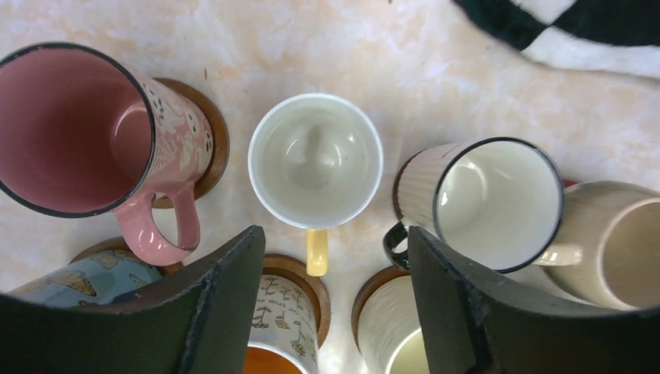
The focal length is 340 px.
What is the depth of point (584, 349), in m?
0.048
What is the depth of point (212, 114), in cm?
28.6
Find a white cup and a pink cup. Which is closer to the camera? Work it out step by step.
White cup: at (314, 153), depth: about 30.2 cm
Pink cup: at (106, 139), depth: about 26.4 cm
Comparison: 26.4 < 30.2
Answer: pink cup
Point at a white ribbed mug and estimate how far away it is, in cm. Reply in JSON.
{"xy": [479, 191], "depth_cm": 30.9}
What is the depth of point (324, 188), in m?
0.303
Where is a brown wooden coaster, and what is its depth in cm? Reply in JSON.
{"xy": [209, 178], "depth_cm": 28.8}
